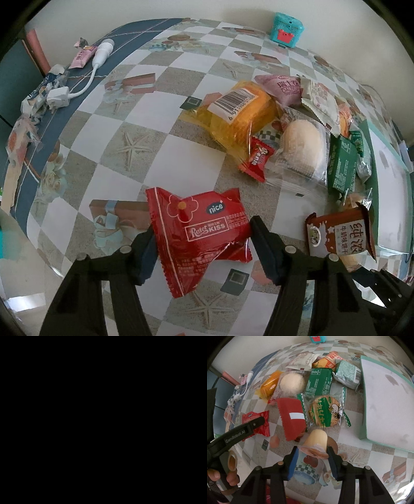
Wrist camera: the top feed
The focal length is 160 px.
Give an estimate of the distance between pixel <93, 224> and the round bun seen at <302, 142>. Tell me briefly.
Straight-line distance, pixel <93, 224> to the round bun seen at <302, 142>: 0.227m.

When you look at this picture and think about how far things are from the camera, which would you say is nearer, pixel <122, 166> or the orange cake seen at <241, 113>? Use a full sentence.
Comparing pixel <122, 166> with the orange cake seen at <241, 113>, the nearer to the camera is the orange cake seen at <241, 113>.

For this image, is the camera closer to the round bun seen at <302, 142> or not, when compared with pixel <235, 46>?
yes

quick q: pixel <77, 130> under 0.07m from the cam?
no

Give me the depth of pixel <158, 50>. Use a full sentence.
Pixel <158, 50> lies at roughly 0.229m from the camera.

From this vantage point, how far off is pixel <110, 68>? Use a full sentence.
The scene depth at pixel <110, 68> is 0.212m.

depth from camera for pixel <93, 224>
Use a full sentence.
In camera coordinates, pixel <93, 224> has a depth of 0.132m.

